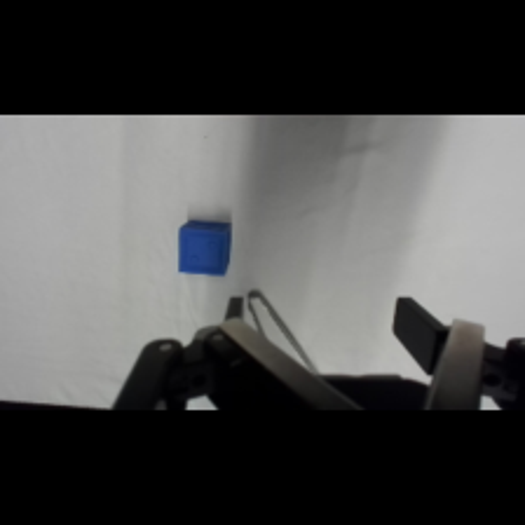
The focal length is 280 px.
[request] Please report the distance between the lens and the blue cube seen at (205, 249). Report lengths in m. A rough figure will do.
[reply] 0.34 m
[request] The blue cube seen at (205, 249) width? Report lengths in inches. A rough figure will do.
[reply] 2 in
